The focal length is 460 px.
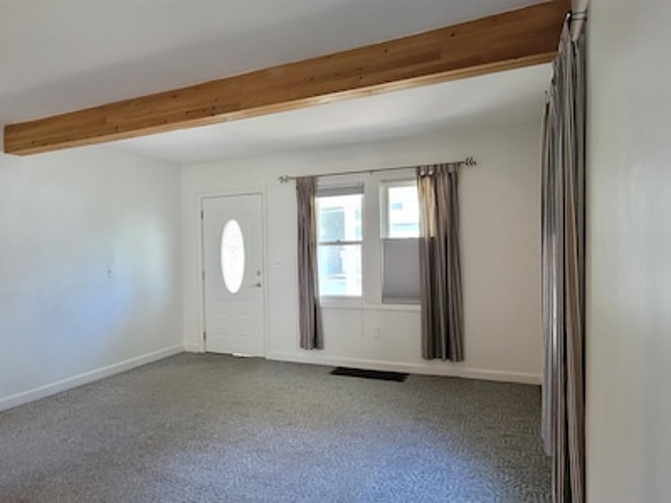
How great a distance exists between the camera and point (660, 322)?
3.34 ft

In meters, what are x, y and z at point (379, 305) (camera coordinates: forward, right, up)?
(4.87, 0.45, -0.57)

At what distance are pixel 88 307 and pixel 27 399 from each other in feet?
3.24

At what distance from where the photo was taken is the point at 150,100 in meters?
3.16

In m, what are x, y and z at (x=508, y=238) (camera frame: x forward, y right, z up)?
(4.41, 1.63, 0.13)

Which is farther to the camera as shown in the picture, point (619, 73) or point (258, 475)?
point (258, 475)

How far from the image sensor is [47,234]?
13.5 feet

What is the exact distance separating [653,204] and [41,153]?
4617mm

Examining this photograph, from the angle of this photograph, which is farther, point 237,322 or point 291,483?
point 237,322

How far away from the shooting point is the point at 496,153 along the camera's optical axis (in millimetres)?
4426

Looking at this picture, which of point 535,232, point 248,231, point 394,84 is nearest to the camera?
point 394,84

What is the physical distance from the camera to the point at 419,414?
3595 mm

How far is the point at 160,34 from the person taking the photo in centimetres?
227

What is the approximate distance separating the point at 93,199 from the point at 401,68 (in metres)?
3.57

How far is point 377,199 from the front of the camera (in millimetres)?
4842

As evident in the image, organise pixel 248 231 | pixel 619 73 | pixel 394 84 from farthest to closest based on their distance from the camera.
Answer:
pixel 248 231, pixel 394 84, pixel 619 73

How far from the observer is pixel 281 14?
2.12m

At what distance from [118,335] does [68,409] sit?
1.22m

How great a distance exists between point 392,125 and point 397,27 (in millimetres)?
1935

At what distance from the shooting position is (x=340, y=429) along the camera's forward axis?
3293mm

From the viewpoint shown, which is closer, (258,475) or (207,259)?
(258,475)

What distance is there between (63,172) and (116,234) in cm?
86

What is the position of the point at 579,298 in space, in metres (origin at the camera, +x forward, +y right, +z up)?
(1.86, 0.96, -0.19)
